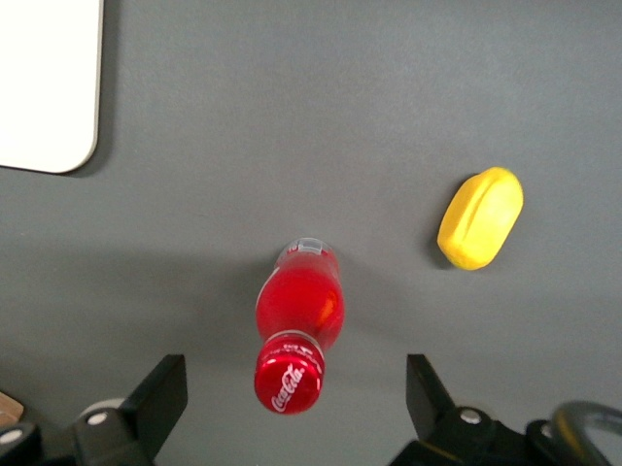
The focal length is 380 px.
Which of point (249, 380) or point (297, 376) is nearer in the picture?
point (297, 376)

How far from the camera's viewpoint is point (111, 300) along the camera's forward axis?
0.330 meters

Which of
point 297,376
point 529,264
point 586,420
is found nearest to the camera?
point 297,376

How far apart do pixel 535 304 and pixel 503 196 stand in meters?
0.122

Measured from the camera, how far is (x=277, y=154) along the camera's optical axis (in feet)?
1.014

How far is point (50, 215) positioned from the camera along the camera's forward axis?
318mm

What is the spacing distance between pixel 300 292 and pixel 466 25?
9.96 inches

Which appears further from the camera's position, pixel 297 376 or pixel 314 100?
pixel 314 100

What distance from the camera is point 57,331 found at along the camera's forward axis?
0.336 metres

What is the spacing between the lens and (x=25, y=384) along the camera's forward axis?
34.5cm

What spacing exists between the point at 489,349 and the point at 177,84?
0.353 metres

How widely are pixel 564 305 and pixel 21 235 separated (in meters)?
0.480

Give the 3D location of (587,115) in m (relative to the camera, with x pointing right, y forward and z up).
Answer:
(0.223, 0.304, 0.097)

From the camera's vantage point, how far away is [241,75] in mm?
299

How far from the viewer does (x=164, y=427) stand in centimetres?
12.2

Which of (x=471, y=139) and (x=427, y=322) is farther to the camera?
(x=427, y=322)

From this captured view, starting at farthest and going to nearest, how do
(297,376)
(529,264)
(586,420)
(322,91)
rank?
(586,420)
(529,264)
(322,91)
(297,376)

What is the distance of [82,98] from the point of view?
298mm

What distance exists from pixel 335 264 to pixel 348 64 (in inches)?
6.31

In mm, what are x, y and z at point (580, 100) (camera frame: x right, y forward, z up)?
(216, 302, 109)

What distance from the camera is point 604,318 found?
33.3 centimetres

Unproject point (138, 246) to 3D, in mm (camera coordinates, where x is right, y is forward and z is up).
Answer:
(-153, 322, -11)

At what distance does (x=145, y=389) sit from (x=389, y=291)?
245 mm
